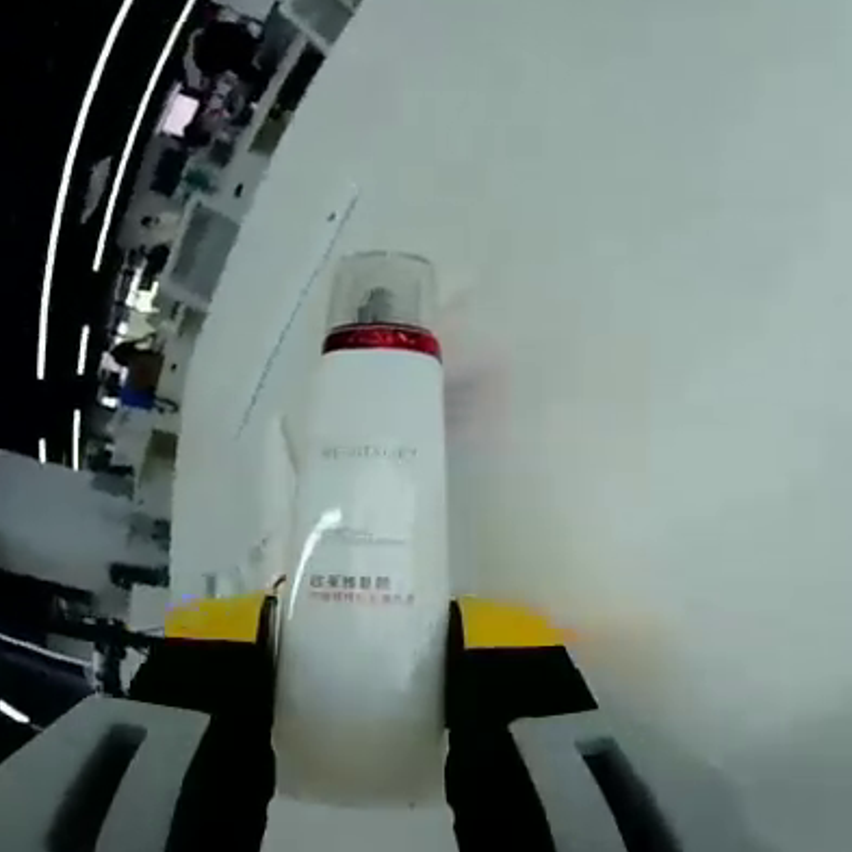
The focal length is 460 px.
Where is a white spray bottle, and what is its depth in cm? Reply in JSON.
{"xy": [371, 521], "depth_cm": 9.9}
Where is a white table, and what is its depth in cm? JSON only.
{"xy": [729, 282], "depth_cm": 8.5}
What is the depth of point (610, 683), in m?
0.086
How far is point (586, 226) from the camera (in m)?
0.131
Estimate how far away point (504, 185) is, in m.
0.174
